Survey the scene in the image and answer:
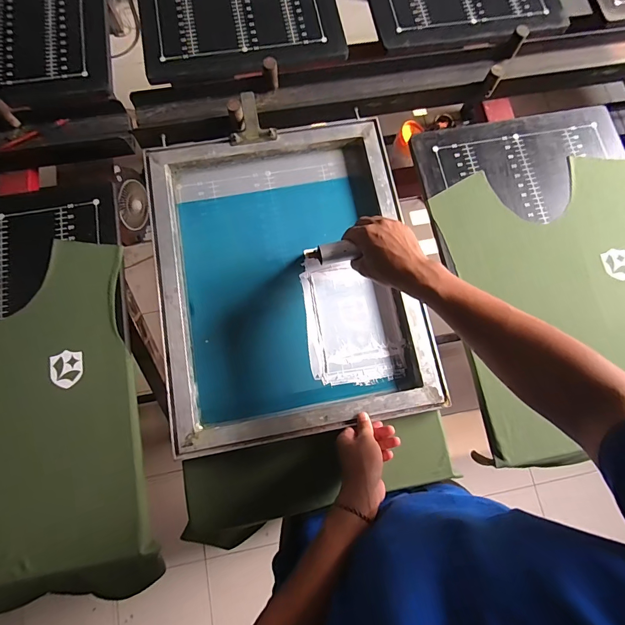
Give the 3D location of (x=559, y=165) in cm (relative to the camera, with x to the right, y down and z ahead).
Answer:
(47.3, -28.0, 69.4)

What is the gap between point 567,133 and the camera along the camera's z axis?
28.01 inches

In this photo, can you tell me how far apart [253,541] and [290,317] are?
1.17 m

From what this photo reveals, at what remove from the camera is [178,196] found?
64.7 cm

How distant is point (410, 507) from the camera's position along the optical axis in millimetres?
421

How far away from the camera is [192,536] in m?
0.54

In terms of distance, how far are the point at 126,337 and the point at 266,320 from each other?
0.743 ft

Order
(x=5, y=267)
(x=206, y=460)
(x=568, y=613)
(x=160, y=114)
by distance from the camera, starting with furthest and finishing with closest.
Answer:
(x=160, y=114), (x=5, y=267), (x=206, y=460), (x=568, y=613)

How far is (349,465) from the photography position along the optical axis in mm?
479

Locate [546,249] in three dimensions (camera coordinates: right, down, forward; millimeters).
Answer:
(429, -116, 667)

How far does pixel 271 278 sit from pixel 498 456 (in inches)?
18.33

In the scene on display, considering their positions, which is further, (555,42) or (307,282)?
(555,42)

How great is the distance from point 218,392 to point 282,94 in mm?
580

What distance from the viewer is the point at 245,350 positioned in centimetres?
60.0

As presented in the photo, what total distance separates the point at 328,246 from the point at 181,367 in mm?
290

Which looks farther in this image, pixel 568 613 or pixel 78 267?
pixel 78 267

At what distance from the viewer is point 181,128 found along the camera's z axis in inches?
27.20

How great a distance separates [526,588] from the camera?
0.25 m

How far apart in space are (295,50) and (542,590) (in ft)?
2.92

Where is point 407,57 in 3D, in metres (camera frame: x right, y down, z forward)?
(0.194, -0.522, 0.743)

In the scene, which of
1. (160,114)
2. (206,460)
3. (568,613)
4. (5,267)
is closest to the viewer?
(568,613)

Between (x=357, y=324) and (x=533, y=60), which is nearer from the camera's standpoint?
(x=357, y=324)

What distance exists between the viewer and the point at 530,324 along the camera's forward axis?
382 millimetres
